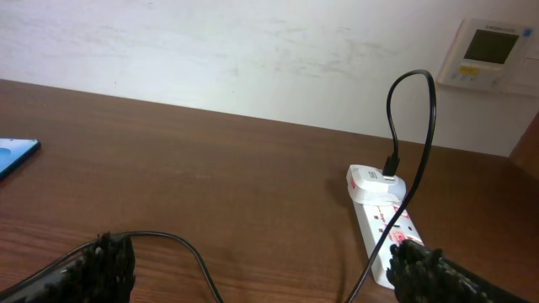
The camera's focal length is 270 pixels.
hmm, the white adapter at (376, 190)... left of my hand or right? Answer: Pretty sure it's right.
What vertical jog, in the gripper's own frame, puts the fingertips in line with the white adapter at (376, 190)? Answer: Shift 4.7 in down.
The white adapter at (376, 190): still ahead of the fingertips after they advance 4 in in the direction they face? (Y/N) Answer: Y.
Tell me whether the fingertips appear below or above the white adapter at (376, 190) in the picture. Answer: In the picture, the fingertips are below the white adapter at (376, 190).
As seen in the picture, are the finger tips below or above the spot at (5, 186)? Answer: In the picture, the finger tips are below the spot at (5, 186).
